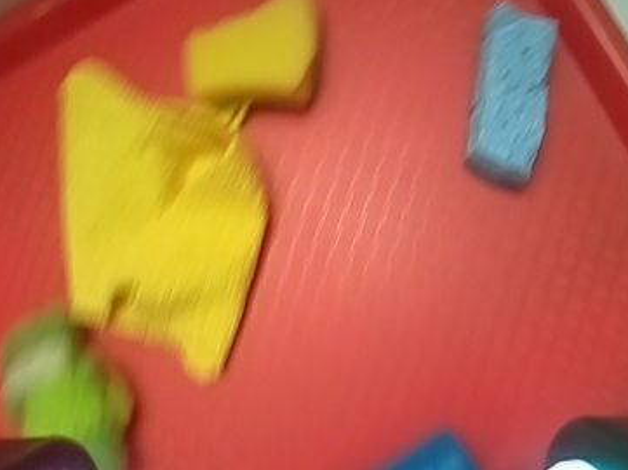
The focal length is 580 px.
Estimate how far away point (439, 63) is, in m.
0.238
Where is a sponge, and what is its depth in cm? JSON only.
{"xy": [512, 91], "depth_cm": 21.9}
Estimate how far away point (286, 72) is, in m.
0.235
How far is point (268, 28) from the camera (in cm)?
23.6
